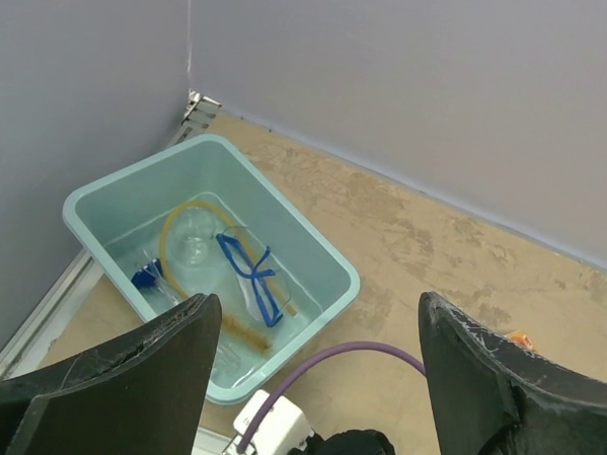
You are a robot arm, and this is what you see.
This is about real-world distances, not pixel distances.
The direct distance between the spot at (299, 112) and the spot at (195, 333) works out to 0.694 m.
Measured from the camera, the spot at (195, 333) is 0.123 m away.
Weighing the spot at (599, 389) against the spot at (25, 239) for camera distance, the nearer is the spot at (599, 389).
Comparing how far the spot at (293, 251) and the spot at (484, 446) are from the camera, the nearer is the spot at (484, 446).
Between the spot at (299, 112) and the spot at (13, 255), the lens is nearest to the spot at (13, 255).
